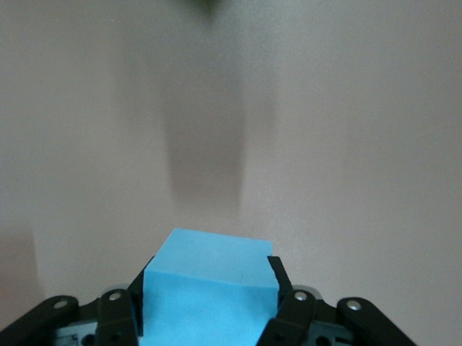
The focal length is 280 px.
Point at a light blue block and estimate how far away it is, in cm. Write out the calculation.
Position in the image: (211, 288)
Edges: (143, 286), (277, 293)
Span in the image = √((277 - 143)² + (293 - 286)²) = 134 px
Actual span ≈ 5.5 cm
Distance = focal length × actual span / span in the image = 280 × 5.5 / 134 = 11.5 cm
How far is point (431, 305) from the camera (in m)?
0.289
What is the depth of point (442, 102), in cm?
25.6
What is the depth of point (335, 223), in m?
0.279
